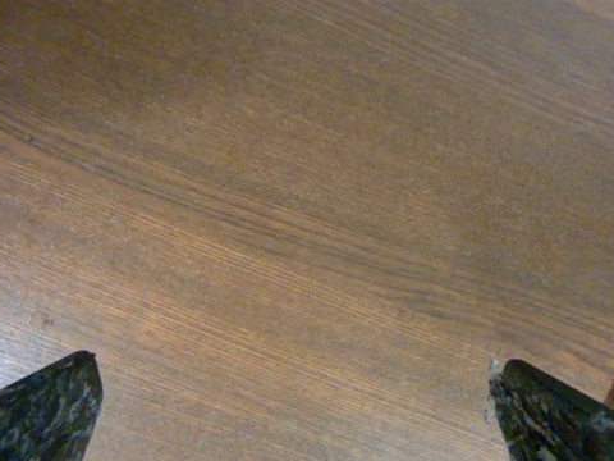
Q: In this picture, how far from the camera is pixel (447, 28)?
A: 32.4cm.
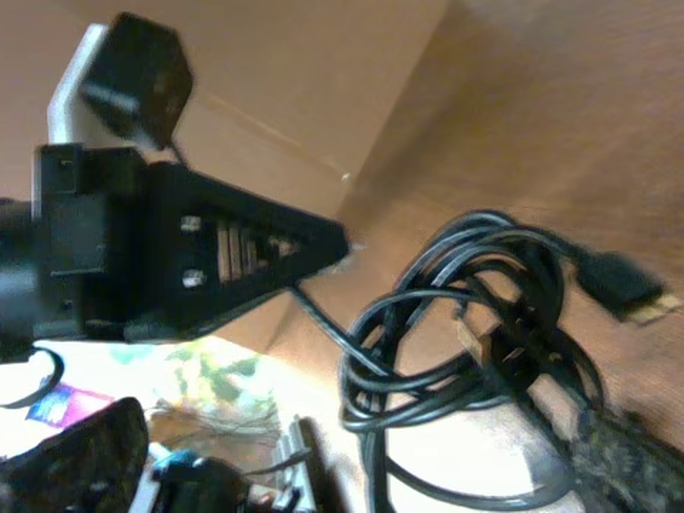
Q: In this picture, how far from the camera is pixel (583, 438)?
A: 8.6cm.
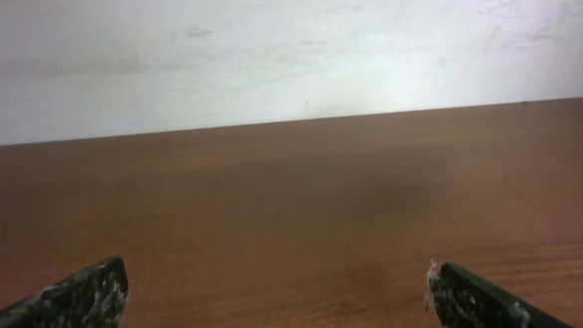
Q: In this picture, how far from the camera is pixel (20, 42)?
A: 50.5cm.
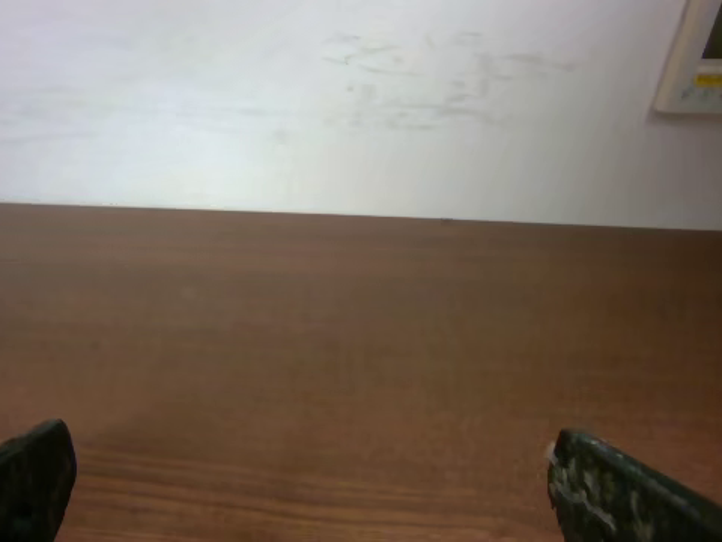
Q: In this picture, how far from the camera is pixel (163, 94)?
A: 55.8cm.
